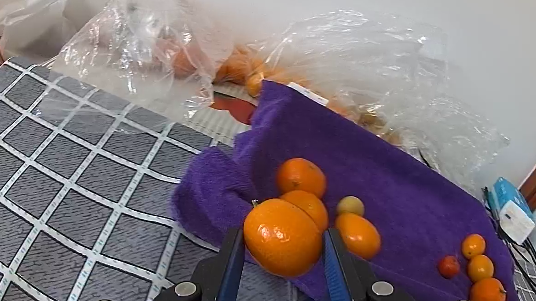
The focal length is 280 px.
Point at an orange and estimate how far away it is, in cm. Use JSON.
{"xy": [281, 235], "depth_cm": 11.0}
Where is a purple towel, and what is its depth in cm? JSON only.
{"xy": [421, 214], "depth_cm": 30.5}
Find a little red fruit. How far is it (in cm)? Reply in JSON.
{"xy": [449, 266], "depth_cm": 23.0}
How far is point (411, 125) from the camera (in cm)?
39.0
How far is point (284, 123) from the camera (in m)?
0.275
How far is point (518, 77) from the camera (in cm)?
39.8
